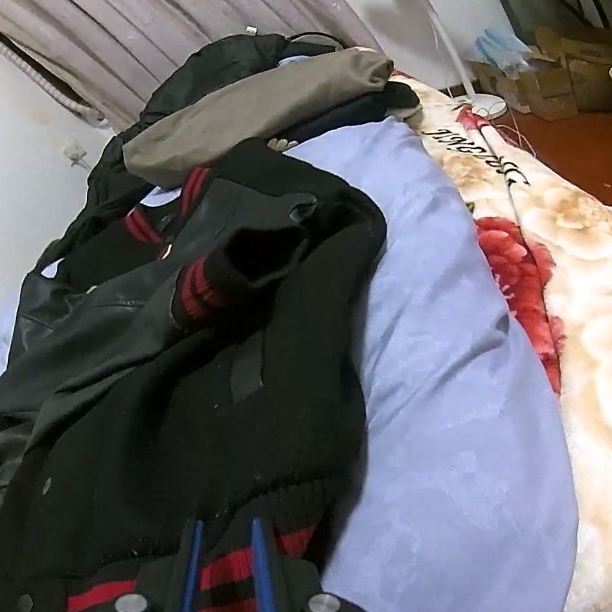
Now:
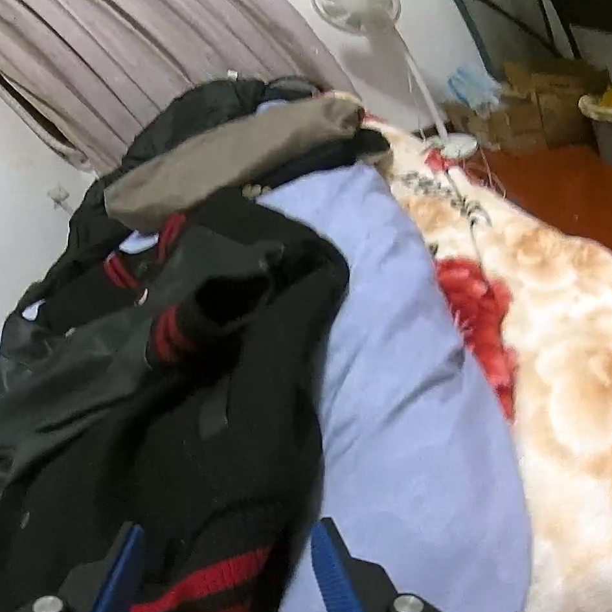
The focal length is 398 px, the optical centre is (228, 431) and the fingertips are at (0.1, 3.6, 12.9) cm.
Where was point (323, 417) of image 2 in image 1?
[366, 382]
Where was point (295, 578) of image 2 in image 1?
[335, 556]
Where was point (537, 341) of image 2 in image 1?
[582, 312]
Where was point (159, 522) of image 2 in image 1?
[189, 492]
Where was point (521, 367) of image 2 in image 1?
[567, 338]
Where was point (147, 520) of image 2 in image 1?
[178, 491]
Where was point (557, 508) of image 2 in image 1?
[604, 494]
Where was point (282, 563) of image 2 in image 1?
[321, 539]
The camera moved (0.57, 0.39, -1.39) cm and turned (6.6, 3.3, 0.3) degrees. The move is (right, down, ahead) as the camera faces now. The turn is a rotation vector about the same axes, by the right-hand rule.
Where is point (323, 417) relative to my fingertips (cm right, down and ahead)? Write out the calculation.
Match in image 1: (366, 382)
Lens distortion: too large to triangulate
Depth: about 19.0 cm
Right of the camera = (x - centre x) * depth / focal length = (323 - 228) * 19.0 / 398 = 4.5 cm
Down from the camera = (y - centre y) * depth / focal length = (417 - 431) * 19.0 / 398 = -0.7 cm
Offset = (right, down, depth) - fingertips = (4.5, -0.7, 19.0) - (0.1, 3.6, 12.9) = (4.4, -4.3, 6.1) cm
Between the fingers? no
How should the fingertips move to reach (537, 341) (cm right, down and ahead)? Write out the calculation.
Match in image 1: (582, 312)
Lens distortion: too large to triangulate
Depth: about 19.1 cm
Right of the camera: about 19.7 cm
Down from the camera: about -5.7 cm
Offset = (right, down, depth) - fingertips = (19.7, -5.7, 19.1) - (0.1, 3.6, 12.9) = (19.6, -9.3, 6.2) cm
Between the fingers? no
